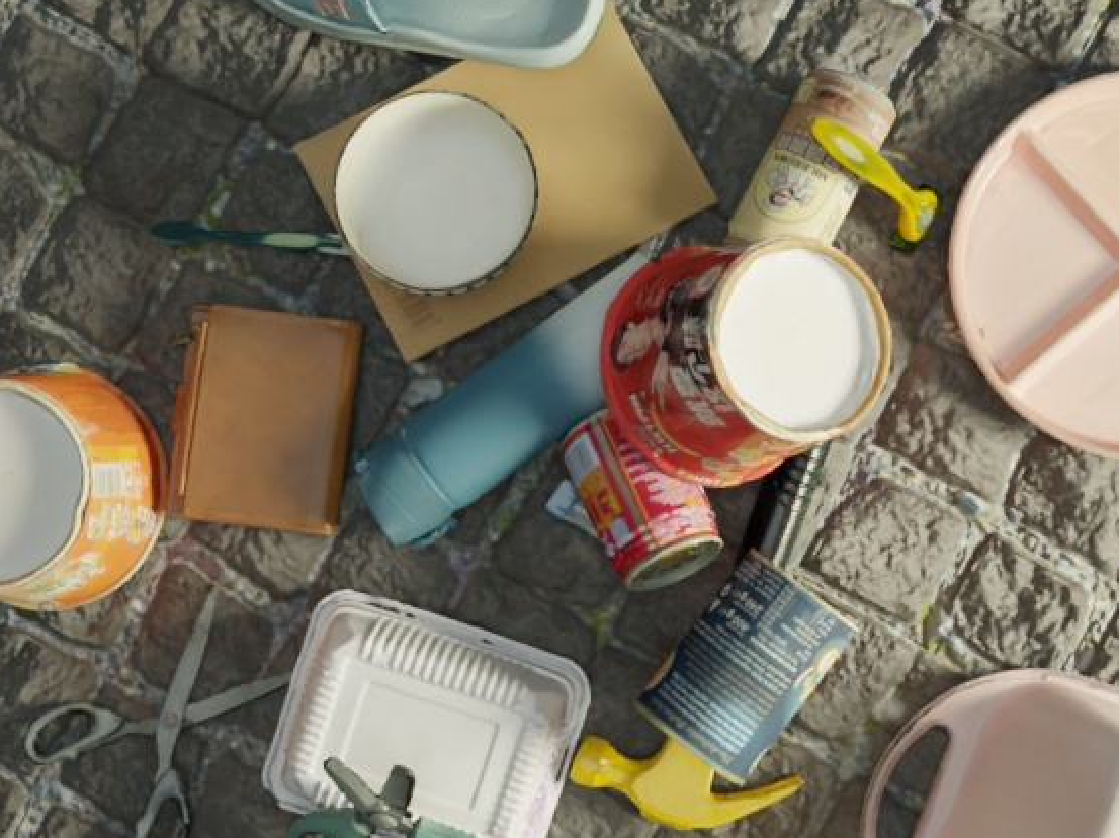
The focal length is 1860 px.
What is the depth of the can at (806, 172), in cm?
108.4
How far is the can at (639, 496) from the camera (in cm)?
106.5
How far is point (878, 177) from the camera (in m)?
1.042
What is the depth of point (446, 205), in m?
1.039
